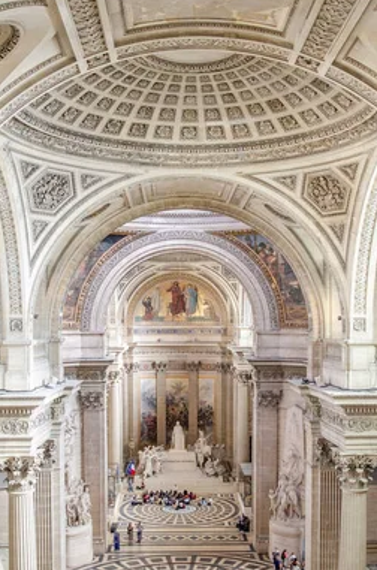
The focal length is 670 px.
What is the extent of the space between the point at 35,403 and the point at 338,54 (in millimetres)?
8946

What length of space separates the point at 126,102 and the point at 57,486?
9.41 meters

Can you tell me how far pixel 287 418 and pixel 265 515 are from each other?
4.45m

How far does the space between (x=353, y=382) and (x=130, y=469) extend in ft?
92.9

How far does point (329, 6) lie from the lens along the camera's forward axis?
8.38 m

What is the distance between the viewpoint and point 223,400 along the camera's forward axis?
44.7 metres

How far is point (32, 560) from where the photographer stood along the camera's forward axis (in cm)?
1414

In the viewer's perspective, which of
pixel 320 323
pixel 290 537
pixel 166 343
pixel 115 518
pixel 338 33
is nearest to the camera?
pixel 338 33

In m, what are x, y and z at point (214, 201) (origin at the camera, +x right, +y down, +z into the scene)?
(0.72, -2.28, 18.67)

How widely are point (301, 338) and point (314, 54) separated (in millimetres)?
18023

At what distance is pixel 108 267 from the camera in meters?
28.5

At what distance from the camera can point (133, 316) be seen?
47.2 m

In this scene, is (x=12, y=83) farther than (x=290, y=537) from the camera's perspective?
No

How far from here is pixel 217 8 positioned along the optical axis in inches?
352

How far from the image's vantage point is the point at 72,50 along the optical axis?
30.3 ft

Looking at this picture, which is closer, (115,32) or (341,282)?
(115,32)

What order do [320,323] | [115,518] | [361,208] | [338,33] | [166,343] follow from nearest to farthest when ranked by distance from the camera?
[338,33]
[361,208]
[320,323]
[115,518]
[166,343]

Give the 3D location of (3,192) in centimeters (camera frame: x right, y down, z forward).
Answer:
(-383, -191, 1412)

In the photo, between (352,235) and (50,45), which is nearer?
(50,45)

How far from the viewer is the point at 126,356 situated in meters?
43.8

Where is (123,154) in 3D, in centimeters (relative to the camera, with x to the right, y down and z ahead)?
(-144, -287, 1518)

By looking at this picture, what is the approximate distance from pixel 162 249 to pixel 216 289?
50.3 ft

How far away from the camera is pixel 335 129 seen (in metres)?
13.5
